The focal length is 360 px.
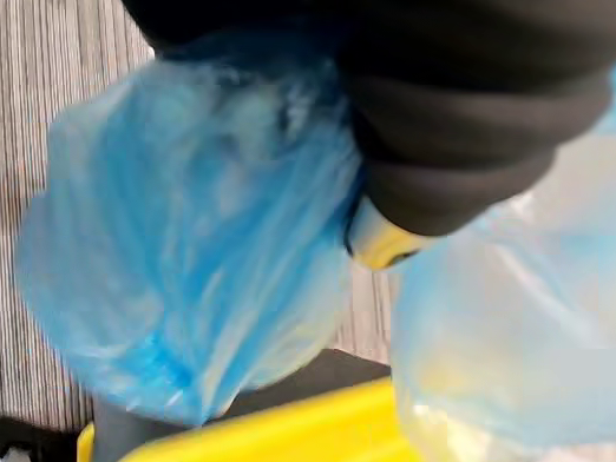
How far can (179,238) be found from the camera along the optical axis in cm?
9.5

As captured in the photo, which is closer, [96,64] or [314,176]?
[314,176]

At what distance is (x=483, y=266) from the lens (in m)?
0.13

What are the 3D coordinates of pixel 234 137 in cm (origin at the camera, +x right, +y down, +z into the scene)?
(-1.7, -2.2, 8.1)

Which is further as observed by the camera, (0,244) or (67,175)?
(0,244)

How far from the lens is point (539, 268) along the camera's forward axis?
14.0cm

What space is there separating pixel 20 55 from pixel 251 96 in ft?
1.95

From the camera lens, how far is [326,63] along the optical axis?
74 mm

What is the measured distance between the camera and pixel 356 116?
74 mm

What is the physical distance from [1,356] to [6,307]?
0.06 meters

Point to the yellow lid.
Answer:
(273,453)

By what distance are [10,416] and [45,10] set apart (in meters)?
0.55

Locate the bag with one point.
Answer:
(183, 288)

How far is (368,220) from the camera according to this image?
0.293 ft

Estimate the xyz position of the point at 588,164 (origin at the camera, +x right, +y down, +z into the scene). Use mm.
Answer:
(100, -24, 127)

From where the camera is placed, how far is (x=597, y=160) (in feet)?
0.41

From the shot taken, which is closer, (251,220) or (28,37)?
(251,220)

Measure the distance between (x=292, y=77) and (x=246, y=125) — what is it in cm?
1.4

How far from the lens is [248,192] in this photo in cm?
9.0
